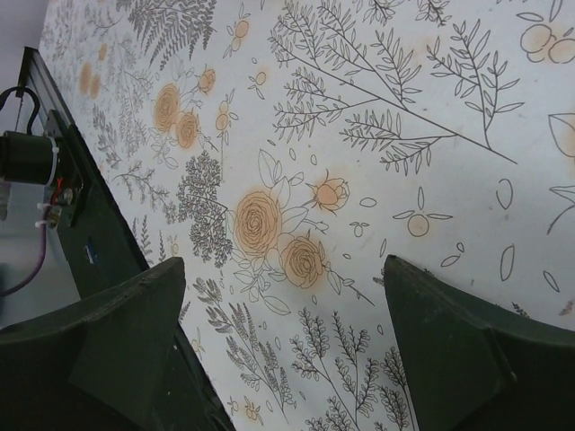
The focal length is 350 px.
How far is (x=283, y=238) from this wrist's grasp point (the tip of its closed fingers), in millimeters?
48

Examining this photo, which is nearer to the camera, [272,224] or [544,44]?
[544,44]

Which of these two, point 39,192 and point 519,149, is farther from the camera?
point 39,192

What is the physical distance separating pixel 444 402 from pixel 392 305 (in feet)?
0.157

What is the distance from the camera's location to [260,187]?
0.211 m

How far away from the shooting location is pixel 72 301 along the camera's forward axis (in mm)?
422

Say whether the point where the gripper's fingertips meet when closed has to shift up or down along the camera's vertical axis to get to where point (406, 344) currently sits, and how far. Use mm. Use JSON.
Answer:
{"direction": "down", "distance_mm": 24}

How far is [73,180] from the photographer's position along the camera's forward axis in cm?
42.3

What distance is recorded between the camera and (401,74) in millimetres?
154

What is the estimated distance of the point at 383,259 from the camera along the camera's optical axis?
0.512 ft

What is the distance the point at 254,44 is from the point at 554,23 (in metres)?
0.157

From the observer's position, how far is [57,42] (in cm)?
51.6

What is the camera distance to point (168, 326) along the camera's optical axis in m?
0.126

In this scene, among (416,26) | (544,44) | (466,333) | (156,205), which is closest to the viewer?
(466,333)

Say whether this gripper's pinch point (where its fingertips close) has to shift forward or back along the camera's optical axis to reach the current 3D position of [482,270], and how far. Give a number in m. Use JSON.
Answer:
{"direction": "back", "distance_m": 0.020}

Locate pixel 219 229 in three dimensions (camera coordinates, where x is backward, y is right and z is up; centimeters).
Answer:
(-23.5, -4.5, -0.7)

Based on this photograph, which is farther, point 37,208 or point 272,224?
point 37,208

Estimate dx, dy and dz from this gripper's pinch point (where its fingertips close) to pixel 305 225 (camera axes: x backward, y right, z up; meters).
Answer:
(-0.037, 0.011, 0.016)

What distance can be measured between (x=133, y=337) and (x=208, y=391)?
165mm

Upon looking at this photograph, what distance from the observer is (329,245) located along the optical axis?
0.576 ft

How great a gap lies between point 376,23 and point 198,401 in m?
0.258

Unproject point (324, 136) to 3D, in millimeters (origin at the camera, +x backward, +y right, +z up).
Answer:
(-180, 19, 43)

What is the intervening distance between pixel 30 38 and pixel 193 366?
67.1 centimetres

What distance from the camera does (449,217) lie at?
138 millimetres

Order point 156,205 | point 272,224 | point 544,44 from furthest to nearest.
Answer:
1. point 156,205
2. point 272,224
3. point 544,44

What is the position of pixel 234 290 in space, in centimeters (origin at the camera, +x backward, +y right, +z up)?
(-22.2, -3.4, -4.5)

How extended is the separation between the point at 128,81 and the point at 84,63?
5.64 inches
